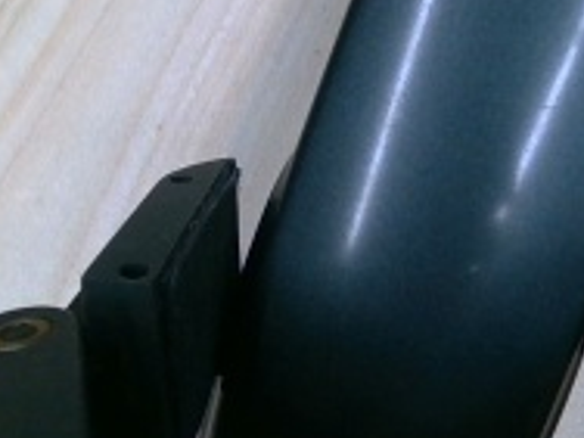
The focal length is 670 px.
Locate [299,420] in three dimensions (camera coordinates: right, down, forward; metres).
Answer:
(0.001, 0.025, 0.083)

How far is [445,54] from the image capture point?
80 mm

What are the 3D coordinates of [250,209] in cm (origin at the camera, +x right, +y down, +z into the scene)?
(-0.9, -0.2, 15.0)

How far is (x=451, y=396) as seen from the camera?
8.0 centimetres

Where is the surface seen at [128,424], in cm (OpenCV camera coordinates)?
(-1.8, 2.3, 7.8)

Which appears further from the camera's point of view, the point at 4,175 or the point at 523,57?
the point at 4,175

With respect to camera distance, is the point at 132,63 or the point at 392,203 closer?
the point at 392,203

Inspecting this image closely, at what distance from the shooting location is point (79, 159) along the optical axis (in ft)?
0.510

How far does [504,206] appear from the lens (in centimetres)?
7.9

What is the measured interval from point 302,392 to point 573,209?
0.132ft

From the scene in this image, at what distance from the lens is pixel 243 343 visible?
0.088 metres

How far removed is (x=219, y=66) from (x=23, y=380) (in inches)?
4.04

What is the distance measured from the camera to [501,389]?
80 mm

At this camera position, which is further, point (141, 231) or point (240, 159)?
point (240, 159)

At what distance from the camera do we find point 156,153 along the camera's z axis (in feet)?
0.504

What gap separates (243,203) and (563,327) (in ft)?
0.274

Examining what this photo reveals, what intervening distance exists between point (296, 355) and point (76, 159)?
9.1cm

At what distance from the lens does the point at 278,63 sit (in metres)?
0.155

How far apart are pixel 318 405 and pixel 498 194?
34 millimetres

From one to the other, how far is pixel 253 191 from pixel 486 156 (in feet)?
0.255

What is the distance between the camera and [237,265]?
0.327 ft
